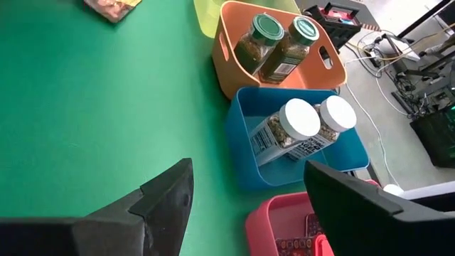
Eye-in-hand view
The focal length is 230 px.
If the gripper moves left in the camera's view, relative to the jar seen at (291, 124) is it heading away from it or toward it?
A: toward it
B: away from it
=> B
From the camera's view, to sweep the jar away from the gripper, do you sweep to the right?
A: yes
B: no
=> A
